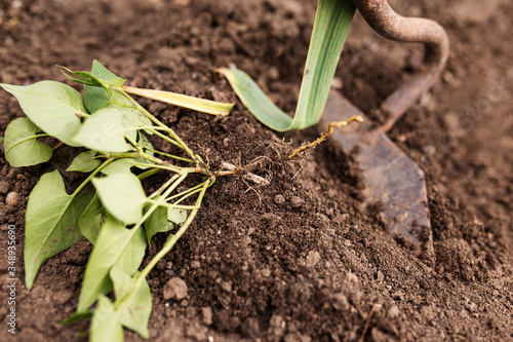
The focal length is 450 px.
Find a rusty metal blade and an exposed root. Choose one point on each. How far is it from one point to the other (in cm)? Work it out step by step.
Rusty metal blade: at (384, 175), depth ~ 28.0 cm
Exposed root: at (325, 135), depth ~ 22.2 cm
Offset across the image ~ 4.9 cm
Depth offset = 28.0 - 22.2 = 5.8 cm
Straight-line distance = sqrt(offset across the image**2 + depth offset**2) = sqrt(4.9**2 + 5.8**2) = 7.6 cm
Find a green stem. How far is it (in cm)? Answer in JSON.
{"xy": [166, 245], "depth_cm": 19.5}
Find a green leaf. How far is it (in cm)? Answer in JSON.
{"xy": [50, 222], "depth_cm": 20.5}
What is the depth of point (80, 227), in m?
0.20
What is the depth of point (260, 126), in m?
0.26
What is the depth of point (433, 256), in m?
0.24
